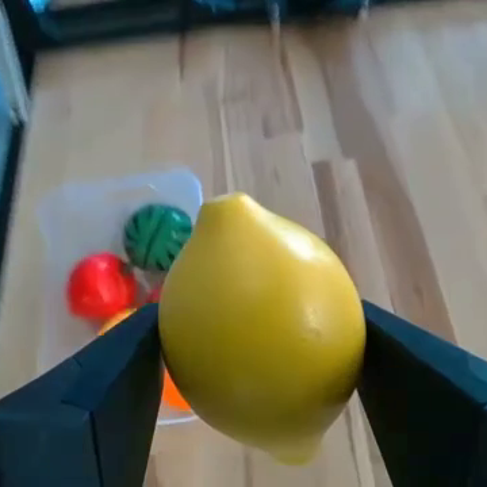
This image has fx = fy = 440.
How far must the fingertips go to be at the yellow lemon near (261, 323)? 3.0 cm.
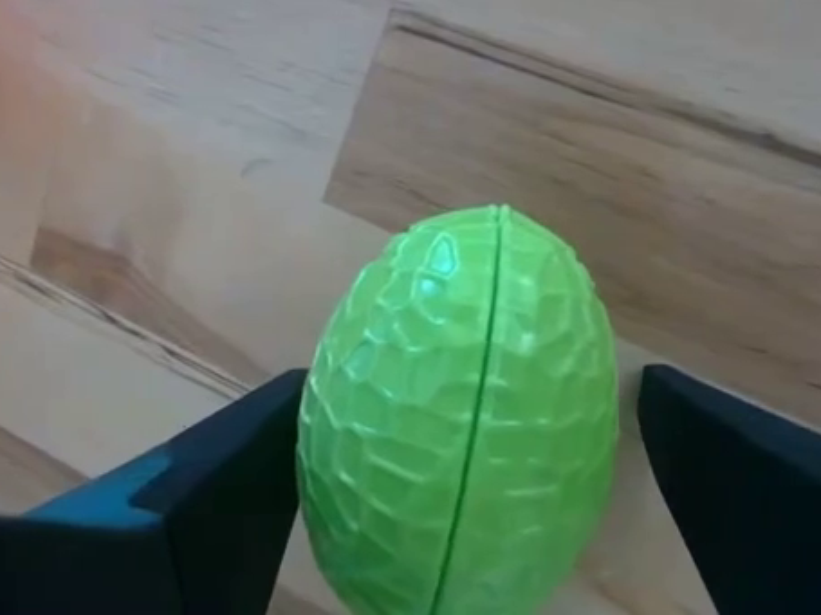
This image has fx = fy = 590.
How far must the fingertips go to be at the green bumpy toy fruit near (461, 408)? 3.6 cm.
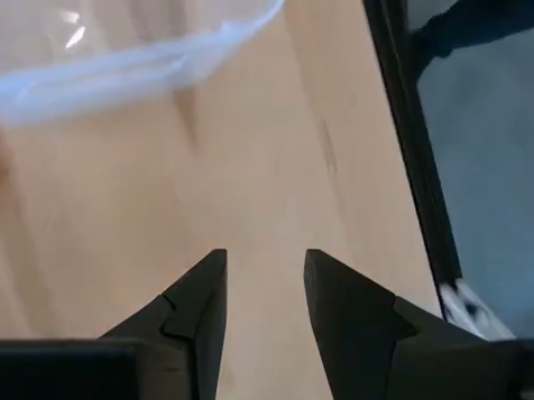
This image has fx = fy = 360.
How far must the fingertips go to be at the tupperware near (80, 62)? 14.3 cm.
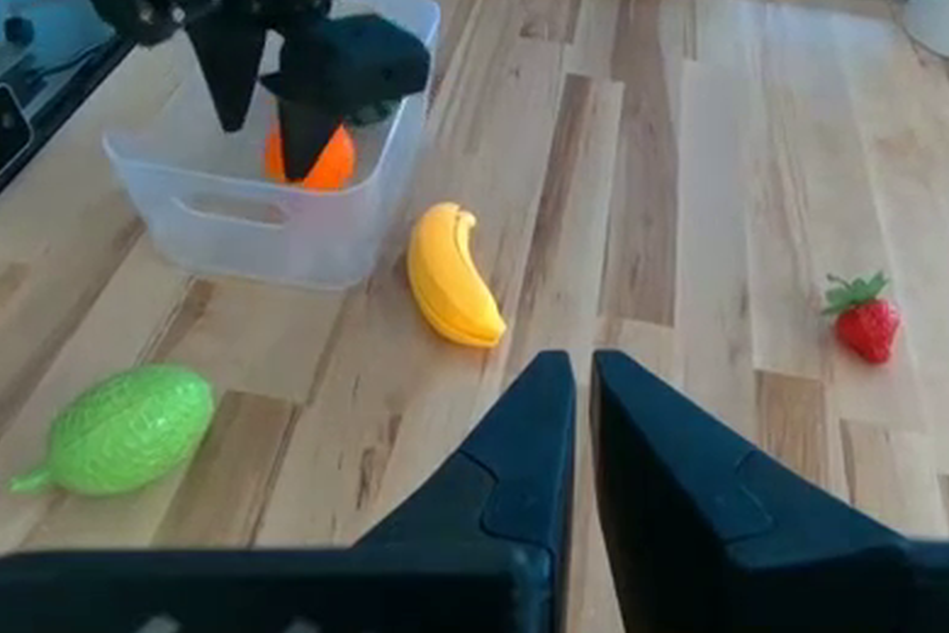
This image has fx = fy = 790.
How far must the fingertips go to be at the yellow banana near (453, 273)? 30.9 cm.
